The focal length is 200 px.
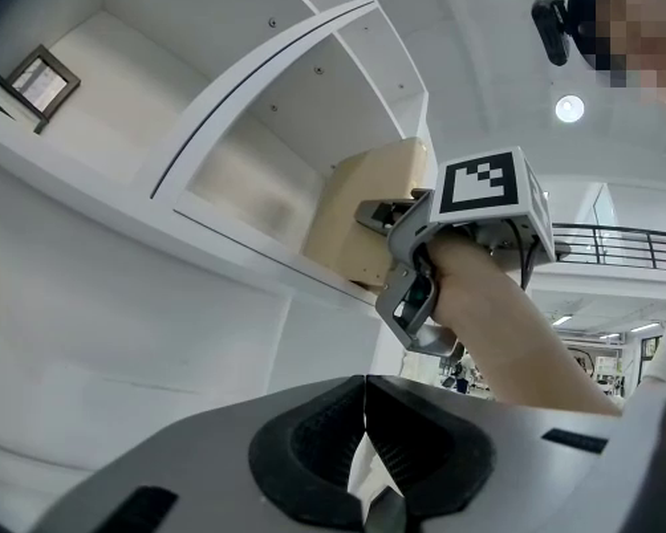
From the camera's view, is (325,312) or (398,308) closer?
(398,308)

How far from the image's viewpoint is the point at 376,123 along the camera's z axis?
12.25 inches

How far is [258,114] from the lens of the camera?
1.168 ft

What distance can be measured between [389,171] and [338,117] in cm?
17.7

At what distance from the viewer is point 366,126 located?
323 millimetres

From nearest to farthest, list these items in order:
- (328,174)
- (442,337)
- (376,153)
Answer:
(442,337), (376,153), (328,174)

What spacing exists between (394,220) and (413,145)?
0.458 feet

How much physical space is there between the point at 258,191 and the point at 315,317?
0.277 metres

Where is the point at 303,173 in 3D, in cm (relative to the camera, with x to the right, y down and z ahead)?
(-7.5, -22.3, 46.1)

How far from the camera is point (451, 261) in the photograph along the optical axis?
0.421 feet

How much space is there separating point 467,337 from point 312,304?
314mm

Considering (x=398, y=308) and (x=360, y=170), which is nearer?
(x=398, y=308)

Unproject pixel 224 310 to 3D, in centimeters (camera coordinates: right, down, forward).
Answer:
(-20.3, 8.0, 35.4)

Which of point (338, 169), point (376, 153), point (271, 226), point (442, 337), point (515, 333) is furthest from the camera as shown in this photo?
point (271, 226)

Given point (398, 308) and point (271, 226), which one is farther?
point (271, 226)

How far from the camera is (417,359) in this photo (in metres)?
0.919

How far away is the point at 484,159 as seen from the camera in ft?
0.356

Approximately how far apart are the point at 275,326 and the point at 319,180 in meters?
0.364

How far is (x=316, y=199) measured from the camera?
49.0cm

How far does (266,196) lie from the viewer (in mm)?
405

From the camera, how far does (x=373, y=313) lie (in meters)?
0.263

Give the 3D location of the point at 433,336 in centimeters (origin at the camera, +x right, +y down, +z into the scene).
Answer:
(8.3, 5.9, 14.9)

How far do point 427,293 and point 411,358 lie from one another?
95.3 centimetres
